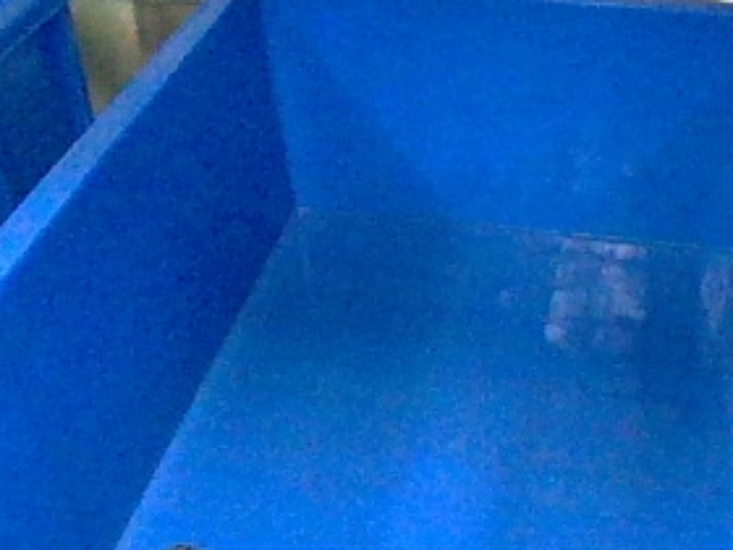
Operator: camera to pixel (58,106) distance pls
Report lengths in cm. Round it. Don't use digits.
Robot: Seventy-two centimetres
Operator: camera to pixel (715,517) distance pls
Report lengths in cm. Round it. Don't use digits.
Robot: Fifty-two centimetres
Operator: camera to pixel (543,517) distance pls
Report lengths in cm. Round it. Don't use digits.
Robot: Fifty-three centimetres
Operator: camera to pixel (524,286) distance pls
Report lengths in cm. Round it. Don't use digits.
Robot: Seventy centimetres
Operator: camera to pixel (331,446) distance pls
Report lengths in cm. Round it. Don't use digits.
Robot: Fifty-nine centimetres
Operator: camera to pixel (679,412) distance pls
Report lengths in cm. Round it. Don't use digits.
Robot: Fifty-nine centimetres
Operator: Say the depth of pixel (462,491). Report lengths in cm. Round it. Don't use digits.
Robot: Fifty-five centimetres
